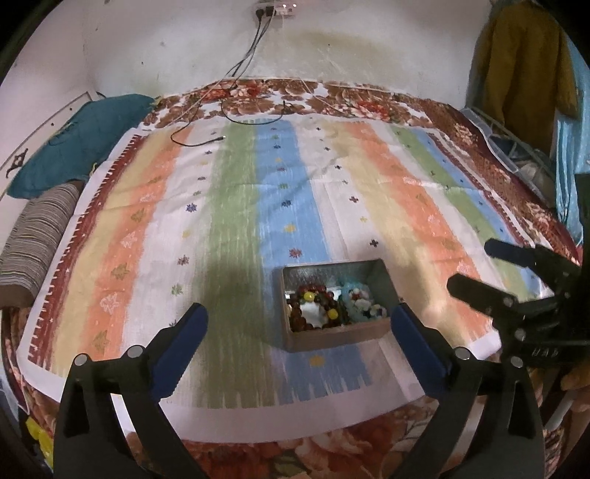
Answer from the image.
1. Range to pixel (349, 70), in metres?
0.832 metres.
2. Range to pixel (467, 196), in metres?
0.542 metres.
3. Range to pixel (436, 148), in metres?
0.728 metres.
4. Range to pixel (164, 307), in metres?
0.279 metres.
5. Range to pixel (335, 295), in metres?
0.324 metres.
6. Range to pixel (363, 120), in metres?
0.770 metres.
